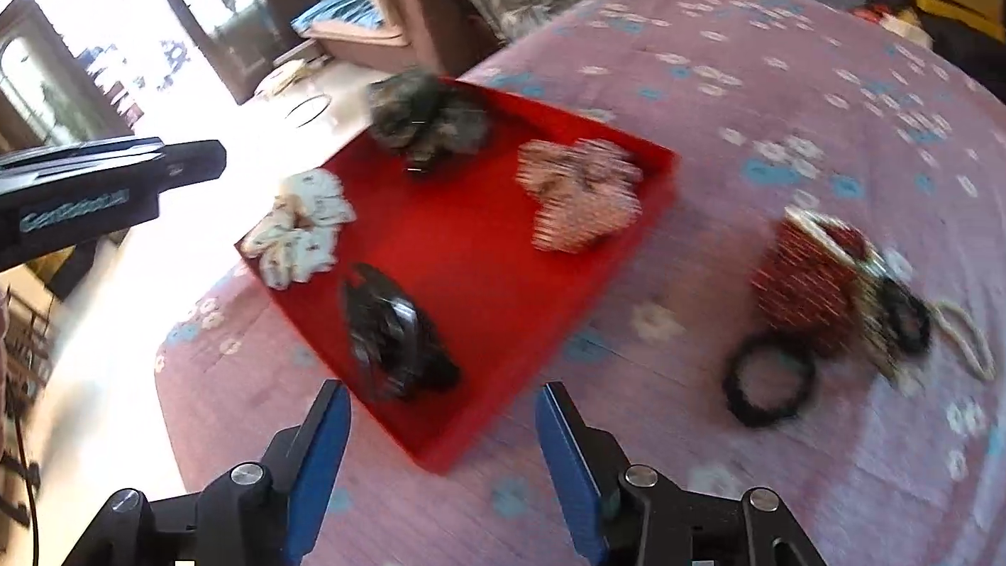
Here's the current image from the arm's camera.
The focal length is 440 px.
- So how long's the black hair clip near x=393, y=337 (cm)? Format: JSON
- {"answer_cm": 8.3}
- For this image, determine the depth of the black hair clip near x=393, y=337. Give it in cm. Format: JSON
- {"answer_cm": 22.0}
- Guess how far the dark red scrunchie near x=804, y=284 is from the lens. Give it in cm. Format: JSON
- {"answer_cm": 16.4}
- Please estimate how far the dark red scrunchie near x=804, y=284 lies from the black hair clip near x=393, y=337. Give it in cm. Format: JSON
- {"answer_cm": 21.7}
